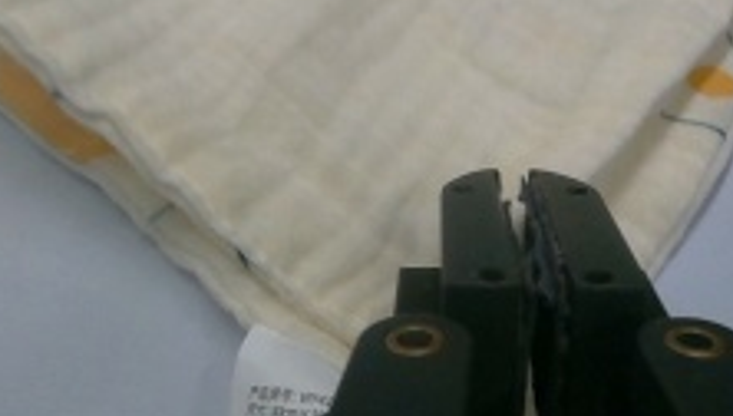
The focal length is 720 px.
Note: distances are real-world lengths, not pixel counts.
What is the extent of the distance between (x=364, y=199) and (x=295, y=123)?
0.02 meters

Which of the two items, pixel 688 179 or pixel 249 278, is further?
pixel 688 179

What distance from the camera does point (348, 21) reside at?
0.15 meters

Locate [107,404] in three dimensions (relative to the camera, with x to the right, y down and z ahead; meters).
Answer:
(-0.038, 0.029, 0.109)

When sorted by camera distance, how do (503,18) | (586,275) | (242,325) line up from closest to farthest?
(586,275) → (242,325) → (503,18)

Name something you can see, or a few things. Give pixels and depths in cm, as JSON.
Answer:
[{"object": "white label", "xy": [282, 401], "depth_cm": 9.4}]

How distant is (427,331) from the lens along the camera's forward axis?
3.06 inches

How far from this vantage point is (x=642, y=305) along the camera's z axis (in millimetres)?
78

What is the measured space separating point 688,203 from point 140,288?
99 mm

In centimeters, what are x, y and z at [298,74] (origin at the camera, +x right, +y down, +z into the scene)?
(-1.2, -2.5, 13.9)

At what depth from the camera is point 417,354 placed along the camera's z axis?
7.3 cm

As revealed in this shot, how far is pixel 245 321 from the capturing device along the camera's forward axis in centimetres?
10.2

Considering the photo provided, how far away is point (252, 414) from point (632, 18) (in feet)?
0.38

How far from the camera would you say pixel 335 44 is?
144 mm

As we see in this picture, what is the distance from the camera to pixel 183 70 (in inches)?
5.32

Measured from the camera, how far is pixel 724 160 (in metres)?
0.14

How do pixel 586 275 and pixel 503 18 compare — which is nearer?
pixel 586 275

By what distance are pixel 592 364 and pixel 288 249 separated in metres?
0.05
